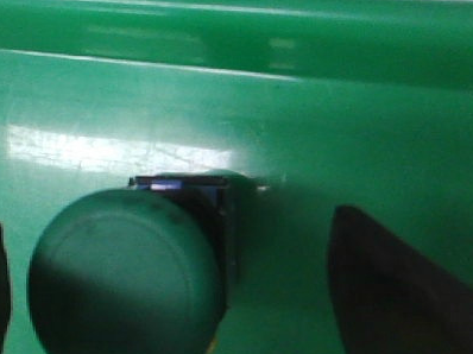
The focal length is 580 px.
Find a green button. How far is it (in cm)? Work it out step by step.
Pixel: (126, 290)
Opposite edges: (29, 292), (221, 292)
Apparent size = 221 - 29 = 192 px
True size ~ 3.7 cm
Depth = focal length * true size / apparent size = 580 * 3.7 / 192 = 11.2 cm
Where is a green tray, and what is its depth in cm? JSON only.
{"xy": [20, 94], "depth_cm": 20.5}
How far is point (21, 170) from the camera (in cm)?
20.3
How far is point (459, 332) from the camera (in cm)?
7.2
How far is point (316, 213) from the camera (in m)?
0.181
